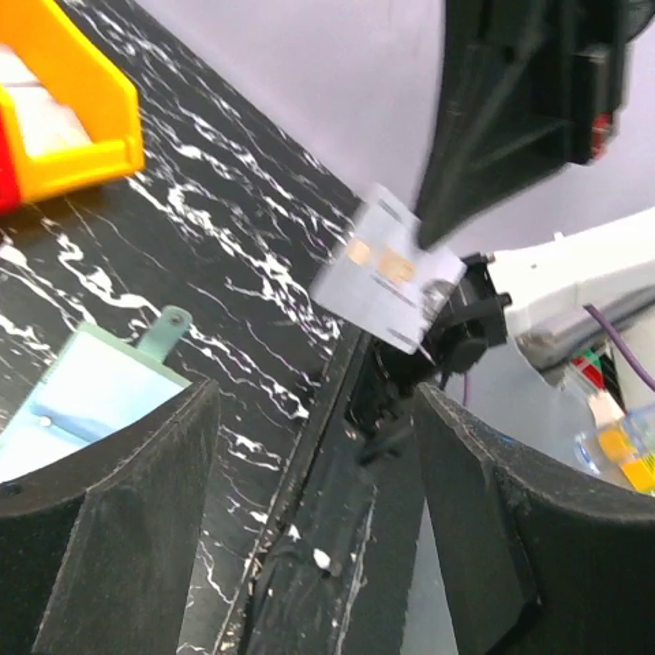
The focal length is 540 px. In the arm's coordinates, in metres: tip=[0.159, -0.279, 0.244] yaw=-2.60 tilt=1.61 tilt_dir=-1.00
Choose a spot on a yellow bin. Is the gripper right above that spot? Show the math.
Yellow bin: pixel (81, 78)
Going straight down, the gripper lands at: (64, 596)
Offset right in the picture ≈ -0.125 m (measured parallel to the ground, though from here the point appears right of the landing spot)
Offset up in the picture ≈ 0.358 m
Picture right, in the arm's axes = (cos(yaw), sin(yaw)) = (cos(-2.60), sin(-2.60)) = (-0.857, -0.516)
Picture up, in the arm's axes = (-sin(yaw), cos(yaw)) = (0.516, -0.857)
Move = offset right × picture right + offset up × picture up = -0.125 × (-0.857, -0.516) + 0.358 × (0.516, -0.857) = (0.292, -0.242) m
Target = tip + move = (0.159, -0.279) + (0.292, -0.242) = (0.451, -0.521) m
Length of the move = √(0.292² + (-0.242)²) = 0.379 m
Lined up (within 0.02 m)? 0.379 ≥ 0.02, so no
